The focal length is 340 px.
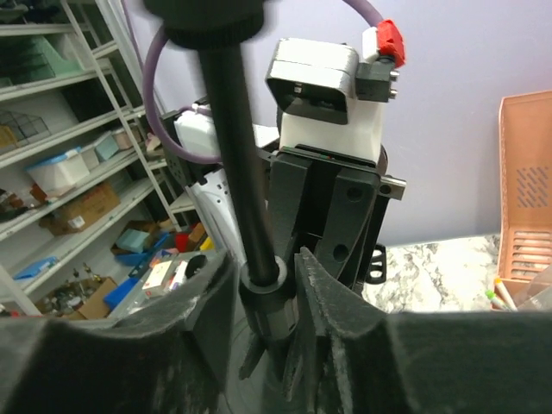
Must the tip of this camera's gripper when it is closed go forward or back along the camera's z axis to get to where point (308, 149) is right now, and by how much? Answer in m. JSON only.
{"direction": "forward", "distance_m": 0.051}

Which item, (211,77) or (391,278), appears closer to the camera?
(211,77)

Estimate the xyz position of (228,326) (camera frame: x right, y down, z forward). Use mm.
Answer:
(-14, 34, 97)

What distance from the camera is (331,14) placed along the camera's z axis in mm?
611

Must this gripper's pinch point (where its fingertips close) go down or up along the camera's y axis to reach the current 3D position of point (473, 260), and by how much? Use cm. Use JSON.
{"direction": "down", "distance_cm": 7.9}

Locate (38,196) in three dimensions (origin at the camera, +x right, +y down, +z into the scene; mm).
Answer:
(-1394, -77, 1938)

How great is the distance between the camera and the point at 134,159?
2417 mm

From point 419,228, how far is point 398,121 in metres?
0.26

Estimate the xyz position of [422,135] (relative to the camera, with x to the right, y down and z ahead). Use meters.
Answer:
(0.292, -0.150, 0.684)

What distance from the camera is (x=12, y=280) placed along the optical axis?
165.4 cm

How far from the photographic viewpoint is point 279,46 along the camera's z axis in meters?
0.16

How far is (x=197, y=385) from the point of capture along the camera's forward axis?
65mm

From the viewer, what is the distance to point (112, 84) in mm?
2346

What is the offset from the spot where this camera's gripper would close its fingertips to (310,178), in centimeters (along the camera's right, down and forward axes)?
(2.4, -3.7, 4.3)

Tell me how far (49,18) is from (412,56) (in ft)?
7.87

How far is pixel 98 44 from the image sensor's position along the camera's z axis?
231.1cm

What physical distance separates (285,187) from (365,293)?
54.1 centimetres

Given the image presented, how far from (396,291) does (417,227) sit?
0.671 ft

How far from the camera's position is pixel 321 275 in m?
0.11

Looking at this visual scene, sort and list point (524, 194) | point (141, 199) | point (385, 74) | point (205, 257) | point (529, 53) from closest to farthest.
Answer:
1. point (385, 74)
2. point (529, 53)
3. point (524, 194)
4. point (205, 257)
5. point (141, 199)

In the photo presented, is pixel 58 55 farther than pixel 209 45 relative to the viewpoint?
Yes

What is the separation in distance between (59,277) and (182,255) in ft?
4.83

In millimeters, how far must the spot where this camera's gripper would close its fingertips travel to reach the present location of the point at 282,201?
48

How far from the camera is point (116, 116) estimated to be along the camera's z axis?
2379 mm

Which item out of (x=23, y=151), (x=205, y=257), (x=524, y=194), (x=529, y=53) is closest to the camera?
(x=529, y=53)

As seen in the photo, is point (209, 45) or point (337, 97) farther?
point (337, 97)

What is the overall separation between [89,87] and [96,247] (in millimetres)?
1117
